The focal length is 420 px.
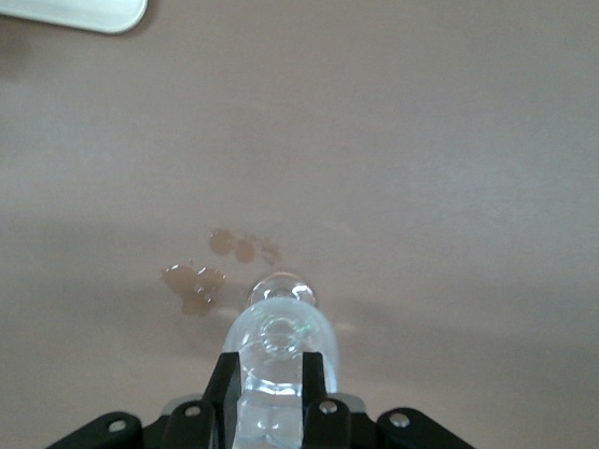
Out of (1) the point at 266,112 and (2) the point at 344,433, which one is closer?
(2) the point at 344,433

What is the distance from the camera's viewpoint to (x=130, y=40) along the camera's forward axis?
0.41 meters

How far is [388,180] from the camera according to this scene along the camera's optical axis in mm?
421

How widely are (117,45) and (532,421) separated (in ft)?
1.89

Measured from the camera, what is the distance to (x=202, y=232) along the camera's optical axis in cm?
42.0

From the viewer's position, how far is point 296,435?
19.5cm

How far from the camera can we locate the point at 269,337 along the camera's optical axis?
214mm

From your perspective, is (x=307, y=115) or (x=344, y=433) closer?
(x=344, y=433)

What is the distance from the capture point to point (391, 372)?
431mm

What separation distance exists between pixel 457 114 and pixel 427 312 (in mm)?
204

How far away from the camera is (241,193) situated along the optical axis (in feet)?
1.37

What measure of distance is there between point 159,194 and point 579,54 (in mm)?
446

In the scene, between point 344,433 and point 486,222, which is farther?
point 486,222

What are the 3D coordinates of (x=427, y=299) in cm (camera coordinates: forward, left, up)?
(42.8, -13.1, -7.7)

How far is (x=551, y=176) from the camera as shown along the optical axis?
0.42 m

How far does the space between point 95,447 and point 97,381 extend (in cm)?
37.8

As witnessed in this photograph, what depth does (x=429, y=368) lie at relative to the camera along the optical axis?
43.1cm

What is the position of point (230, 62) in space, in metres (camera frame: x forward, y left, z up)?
(0.412, 0.069, 0.161)

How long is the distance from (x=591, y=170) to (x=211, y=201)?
389 mm

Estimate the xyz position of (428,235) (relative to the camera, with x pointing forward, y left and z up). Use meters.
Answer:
(0.424, -0.131, -0.011)

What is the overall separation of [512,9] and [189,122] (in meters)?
0.34
